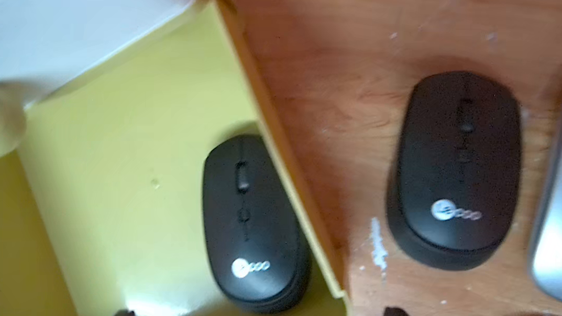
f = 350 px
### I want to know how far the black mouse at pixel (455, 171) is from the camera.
176 mm.

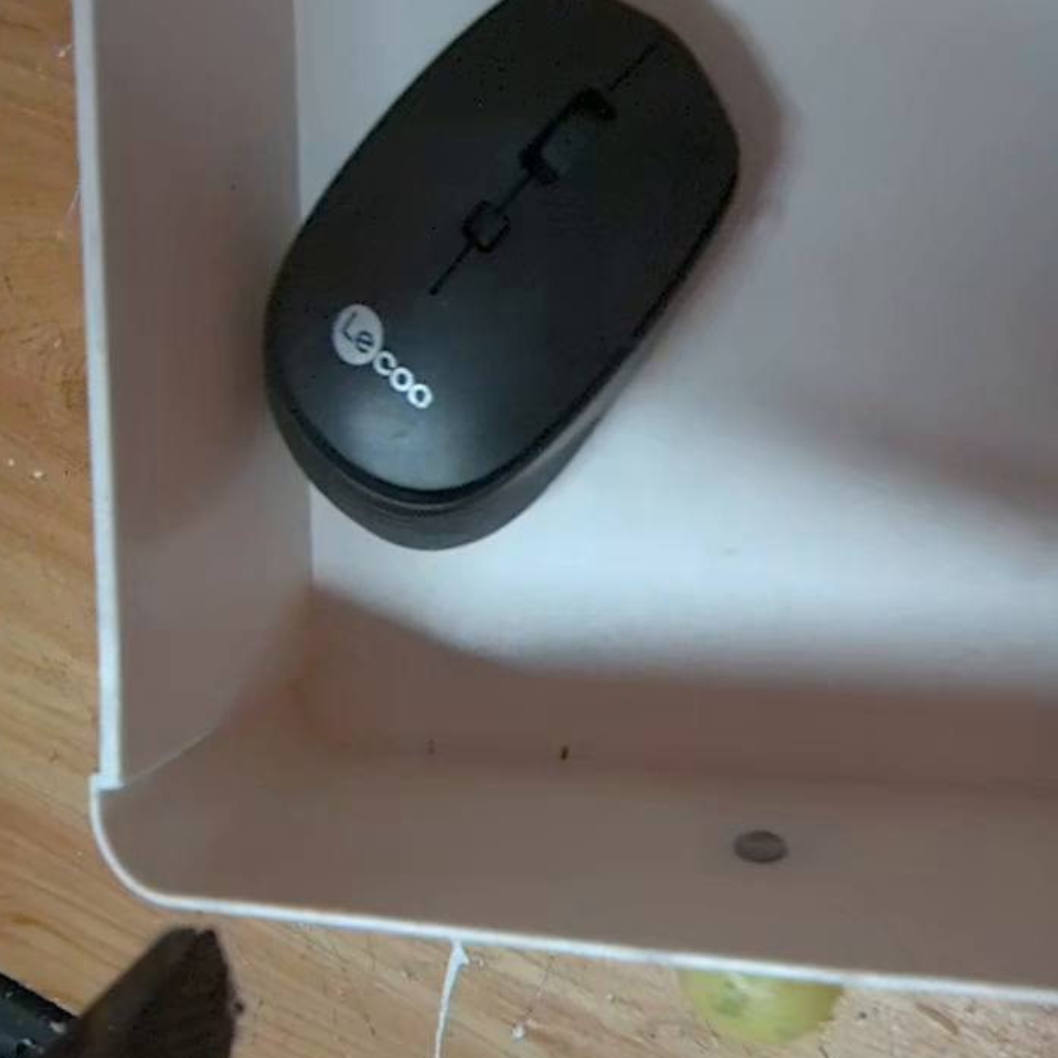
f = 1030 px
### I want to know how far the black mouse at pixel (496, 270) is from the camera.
165 mm.

